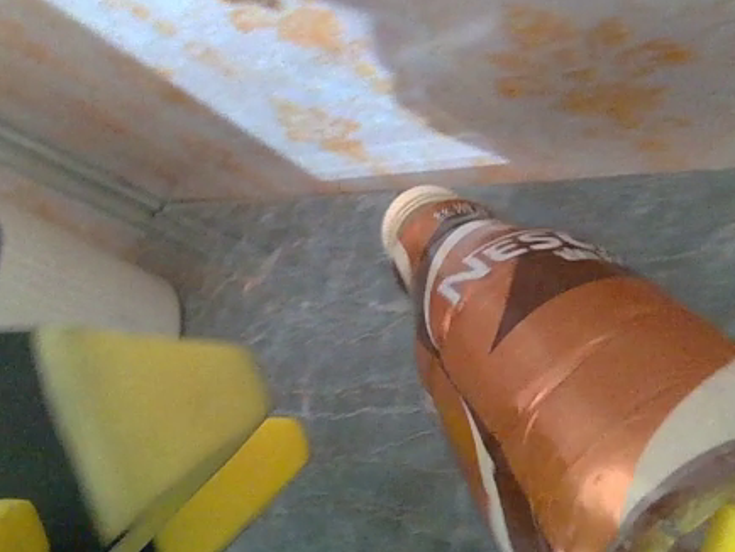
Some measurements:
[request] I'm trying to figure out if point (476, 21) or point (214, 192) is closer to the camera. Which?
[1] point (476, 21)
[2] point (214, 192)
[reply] 1
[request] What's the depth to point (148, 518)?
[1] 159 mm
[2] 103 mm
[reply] 2
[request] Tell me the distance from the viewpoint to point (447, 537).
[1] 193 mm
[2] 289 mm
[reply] 1
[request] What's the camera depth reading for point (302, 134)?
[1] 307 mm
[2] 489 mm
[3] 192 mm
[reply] 1
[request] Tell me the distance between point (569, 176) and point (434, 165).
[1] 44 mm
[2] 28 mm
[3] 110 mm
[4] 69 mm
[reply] 4
